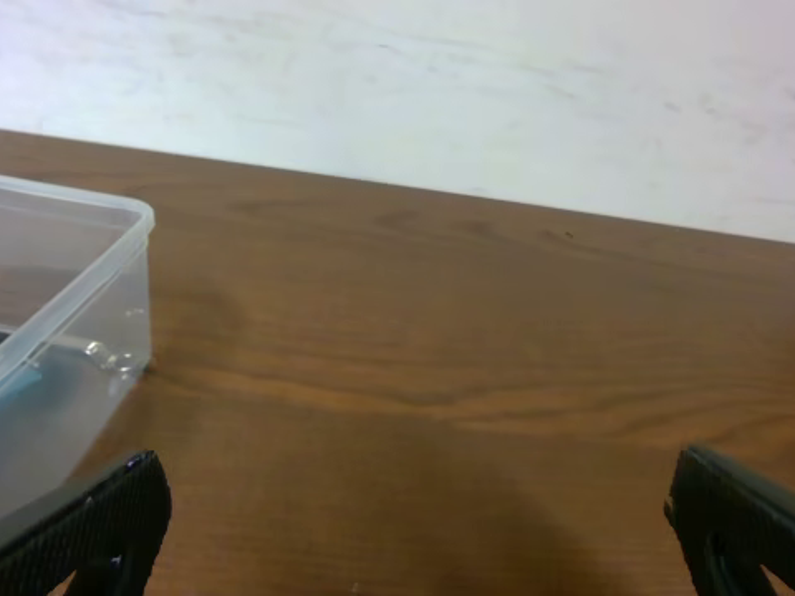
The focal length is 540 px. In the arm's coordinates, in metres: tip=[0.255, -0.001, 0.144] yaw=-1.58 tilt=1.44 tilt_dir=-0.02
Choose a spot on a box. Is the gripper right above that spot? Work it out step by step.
Box: pixel (14, 254)
Where the gripper would land: below the picture
Gap right in the picture ≈ -0.215 m
Gap up in the picture ≈ 0.200 m
Picture right, in the arm's axes = (cos(yaw), sin(yaw)) = (cos(-1.58), sin(-1.58)) = (-0.009, -1.000)
Picture up, in the arm's axes = (-sin(yaw), cos(yaw)) = (1.000, -0.009)
Move = gap right · picture right + gap up · picture up = -0.215 · (-0.009, -1.000) + 0.200 · (1.000, -0.009) = (0.202, 0.213) m
Goal = tip + move = (0.255, -0.001) + (0.202, 0.213) = (0.457, 0.212) m
Length of the move = √(0.202² + 0.213²) = 0.294 m
Lined up (within 0.02 m)? 0.294 ≥ 0.02, so no
